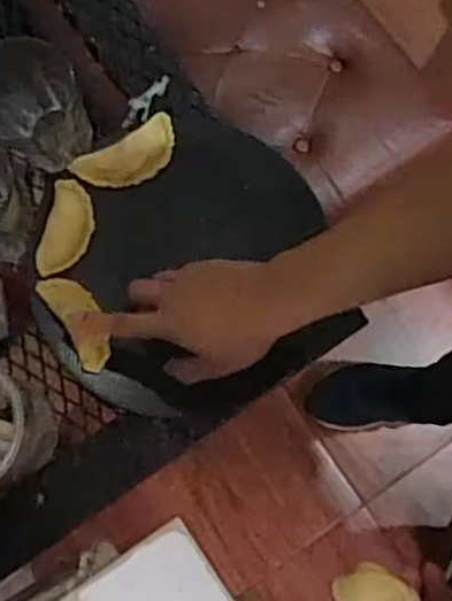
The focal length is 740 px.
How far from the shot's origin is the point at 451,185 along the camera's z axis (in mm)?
464

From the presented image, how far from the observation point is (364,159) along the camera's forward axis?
3.437ft

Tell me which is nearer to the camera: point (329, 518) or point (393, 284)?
point (393, 284)

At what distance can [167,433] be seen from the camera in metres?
0.66

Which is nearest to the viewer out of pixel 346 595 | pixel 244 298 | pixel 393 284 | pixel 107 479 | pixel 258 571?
pixel 346 595

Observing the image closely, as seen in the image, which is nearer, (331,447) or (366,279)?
(366,279)

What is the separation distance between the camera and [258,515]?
1.35 meters

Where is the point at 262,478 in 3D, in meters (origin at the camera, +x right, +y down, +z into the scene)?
(0.064, 0.318, 1.355)

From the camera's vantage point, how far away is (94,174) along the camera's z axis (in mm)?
663

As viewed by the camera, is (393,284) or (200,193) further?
(200,193)

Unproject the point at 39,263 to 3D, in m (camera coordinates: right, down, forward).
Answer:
(-0.165, -0.033, 0.648)

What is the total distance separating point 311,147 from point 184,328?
1.732ft

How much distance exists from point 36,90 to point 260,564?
3.167 ft

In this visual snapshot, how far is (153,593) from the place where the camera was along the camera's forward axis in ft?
1.56

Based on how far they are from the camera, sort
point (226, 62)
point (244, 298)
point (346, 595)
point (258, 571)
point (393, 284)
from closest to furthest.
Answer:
1. point (346, 595)
2. point (393, 284)
3. point (244, 298)
4. point (226, 62)
5. point (258, 571)

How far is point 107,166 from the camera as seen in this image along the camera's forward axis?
662mm

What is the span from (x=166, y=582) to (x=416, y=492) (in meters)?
0.97

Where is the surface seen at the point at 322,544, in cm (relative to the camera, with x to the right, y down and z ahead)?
(16.8, 42.9, 134.5)

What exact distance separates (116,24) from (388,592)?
0.56m

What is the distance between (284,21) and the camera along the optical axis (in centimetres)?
105.6

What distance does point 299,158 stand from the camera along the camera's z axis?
1.03m

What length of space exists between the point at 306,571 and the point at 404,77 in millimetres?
849

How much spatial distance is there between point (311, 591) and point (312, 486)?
0.18 m
